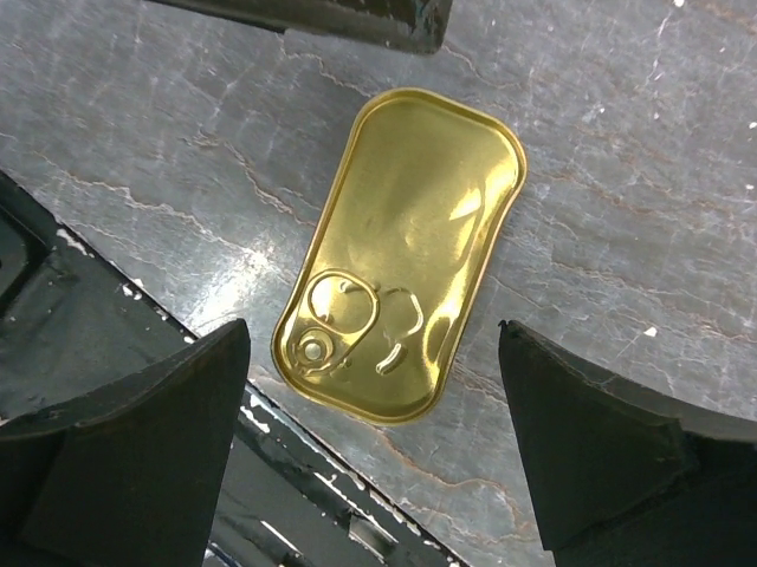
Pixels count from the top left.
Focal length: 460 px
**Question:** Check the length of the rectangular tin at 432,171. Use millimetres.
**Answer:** It comes to about 100 mm.

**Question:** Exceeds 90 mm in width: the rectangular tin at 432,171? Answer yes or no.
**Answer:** no

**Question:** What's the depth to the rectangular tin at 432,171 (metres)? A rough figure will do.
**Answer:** I'd estimate 0.14 m.

